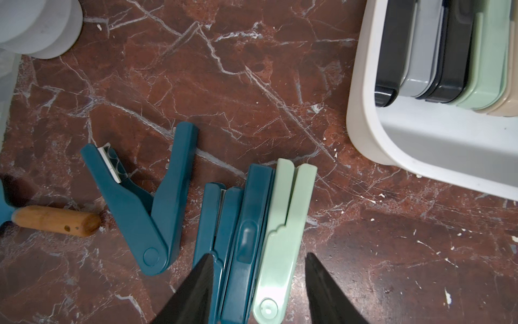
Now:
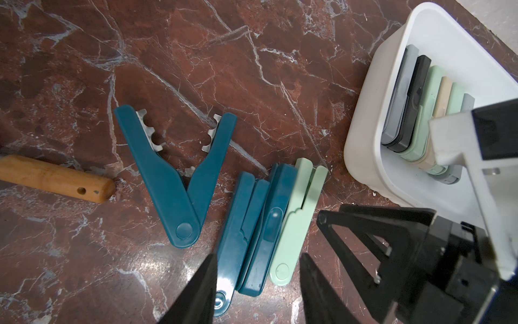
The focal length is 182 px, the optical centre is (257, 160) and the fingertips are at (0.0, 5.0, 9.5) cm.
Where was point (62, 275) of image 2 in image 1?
[77, 300]
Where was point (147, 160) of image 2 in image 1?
[111, 192]
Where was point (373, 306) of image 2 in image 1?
out of view
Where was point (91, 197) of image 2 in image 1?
[75, 233]
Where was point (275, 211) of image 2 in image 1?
[248, 225]
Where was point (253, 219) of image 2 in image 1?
[227, 236]
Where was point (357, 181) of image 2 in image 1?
[378, 163]
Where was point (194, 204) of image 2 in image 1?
[159, 228]
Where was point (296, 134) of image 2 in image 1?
[276, 121]
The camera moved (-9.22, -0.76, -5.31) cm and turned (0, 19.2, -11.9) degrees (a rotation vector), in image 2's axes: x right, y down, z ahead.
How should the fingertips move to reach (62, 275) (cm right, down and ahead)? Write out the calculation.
Same point in image 1: (77, 300)
Lens distortion: small
With the camera's turn undone = (77, 300) rotated by (0, -19.2, 11.9) degrees = (-170, 318)
Shift in x = -170 − 62 = -232 px
Pixels from centre = -170 − 257 = -427 px
Depth = (focal length × move right − pixels from centre × move ahead) ÷ shift = (182 × (-9.22) − (-427) × (-5.31)) ÷ (-232) = (-1678.04 − 2267.37) ÷ (-232) = -3945.41 ÷ (-232) = 17.0 cm
Right of the camera ≈ -18.3 cm
Down from the camera ≈ 10.1 cm
Offset = (right, down, depth) − fingertips = (-18.3, 10.1, 17.0) − (0.0, 5.0, 9.5) = (-18.3, 5.1, 7.5) cm
Would closing now pinch that exact spot? no
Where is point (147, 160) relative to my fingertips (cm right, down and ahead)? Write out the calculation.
Same point in image 1: (111, 192)
Lens distortion: small
With the camera's turn undone = (111, 192) rotated by (0, -19.2, 11.9) degrees = (-40, 153)
Shift in x = -40 − 147 = -187 px
Pixels from centre = -40 − 257 = -297 px
Depth = (focal length × move right − pixels from centre × move ahead) ÷ shift = (182 × (-9.22) − (-297) × (-5.31)) ÷ (-187) = (-1678.04 − 1577.07) ÷ (-187) = -3255.11 ÷ (-187) = 17.4 cm
Right of the camera = (x − centre x) × depth ÷ focal length = (147 − 257) × 17.4 ÷ 182 = -10.5 cm
Down from the camera = (y − centre y) × depth ÷ focal length = (160 − 160) × 17.4 ÷ 182 = 0.0 cm
Offset = (right, down, depth) − fingertips = (-10.5, 0.0, 17.4) − (0.0, 5.0, 9.5) = (-10.5, -5.0, 7.9) cm
Would closing now pinch that exact spot? no
